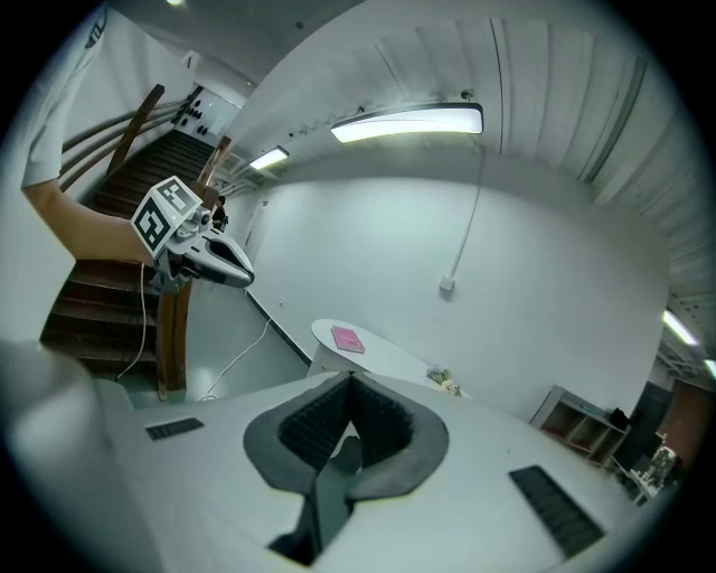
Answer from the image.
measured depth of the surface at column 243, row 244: 3.056 meters.
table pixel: column 375, row 349
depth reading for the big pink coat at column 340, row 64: Not found.
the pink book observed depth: 0.938 meters.
